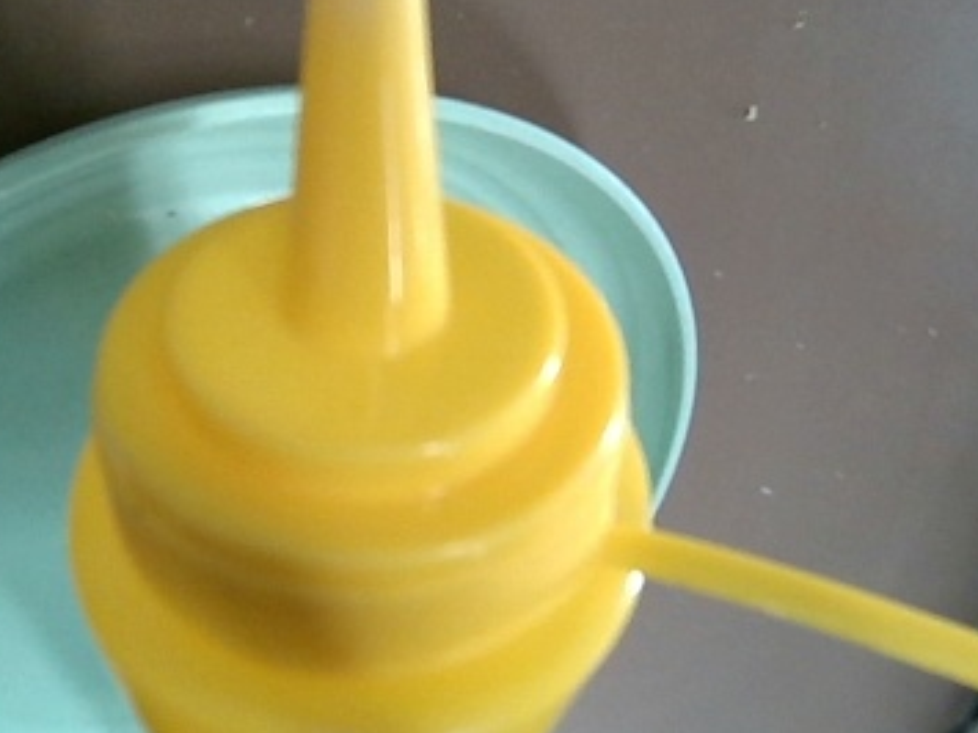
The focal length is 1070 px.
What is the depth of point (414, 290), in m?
0.106
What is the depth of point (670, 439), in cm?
24.0
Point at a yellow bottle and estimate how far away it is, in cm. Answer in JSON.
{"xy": [362, 472], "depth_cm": 10.1}
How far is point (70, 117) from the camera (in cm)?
15.9
